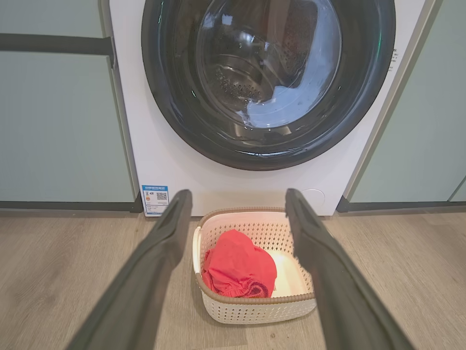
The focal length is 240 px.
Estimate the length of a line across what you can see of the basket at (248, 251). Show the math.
Real size ≈ 24.9 cm
Edge pixels: (240, 208), (261, 322)
Size in pixels = √((261 − 240)² + (322 − 208)²) = 116 px
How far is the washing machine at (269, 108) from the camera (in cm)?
55.0
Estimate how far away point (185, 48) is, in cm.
45.5
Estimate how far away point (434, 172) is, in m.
0.748
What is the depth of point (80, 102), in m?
0.494
